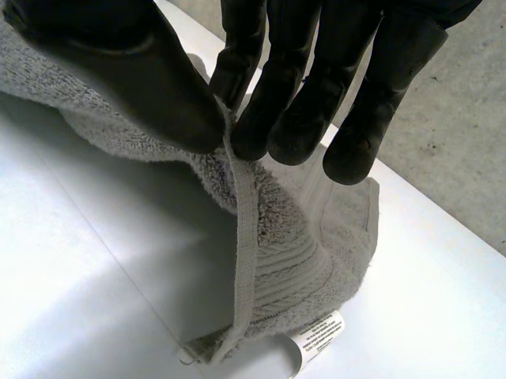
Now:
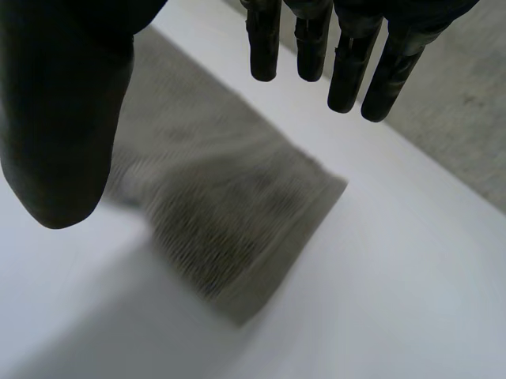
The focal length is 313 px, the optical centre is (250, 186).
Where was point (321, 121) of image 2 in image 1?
[409, 230]
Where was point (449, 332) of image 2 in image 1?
out of view
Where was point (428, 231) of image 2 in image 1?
out of view
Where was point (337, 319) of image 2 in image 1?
out of view
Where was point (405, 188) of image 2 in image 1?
out of view
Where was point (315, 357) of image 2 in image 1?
out of view
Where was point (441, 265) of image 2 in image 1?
out of view
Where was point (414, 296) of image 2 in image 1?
out of view
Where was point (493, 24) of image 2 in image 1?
out of view
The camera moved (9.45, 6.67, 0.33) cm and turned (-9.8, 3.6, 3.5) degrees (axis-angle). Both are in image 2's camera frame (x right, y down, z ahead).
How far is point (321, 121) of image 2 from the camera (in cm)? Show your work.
Same point in image 1: (409, 230)
Lens distortion: small
Corrected for the turn = (409, 230) rotated by (9.8, -3.6, -3.5) degrees = (385, 167)
Parallax in x = 385 − 321 = 64 px
Pixels from centre = 385 − 250 = 135 px
Depth = (focal length × move right − pixels from centre × move ahead) ÷ parallax = (313 × 9.45 − 135 × 0.33) ÷ 64 = (2957.85 − 44.55) ÷ 64 = 2913.3 ÷ 64 = 45.5 cm
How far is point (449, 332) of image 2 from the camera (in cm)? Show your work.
Same point in image 1: out of view, so can't triangulate
Estimated depth ≈ 26.1 cm
